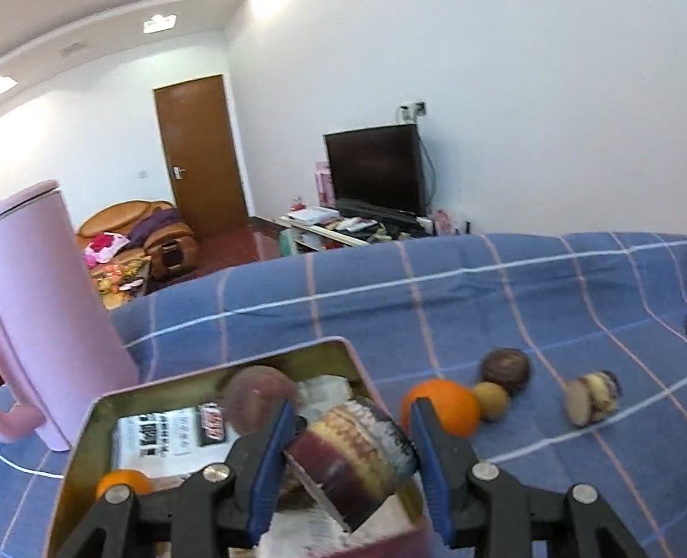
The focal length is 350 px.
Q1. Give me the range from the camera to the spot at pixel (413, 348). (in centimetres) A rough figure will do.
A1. 27

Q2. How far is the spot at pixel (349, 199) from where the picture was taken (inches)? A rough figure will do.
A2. 79

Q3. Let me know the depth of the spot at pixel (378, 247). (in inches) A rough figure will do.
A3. 13

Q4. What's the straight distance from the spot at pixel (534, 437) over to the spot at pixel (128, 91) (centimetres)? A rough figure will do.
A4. 450

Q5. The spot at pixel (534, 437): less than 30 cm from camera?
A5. yes

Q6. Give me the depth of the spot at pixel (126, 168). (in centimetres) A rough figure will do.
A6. 324

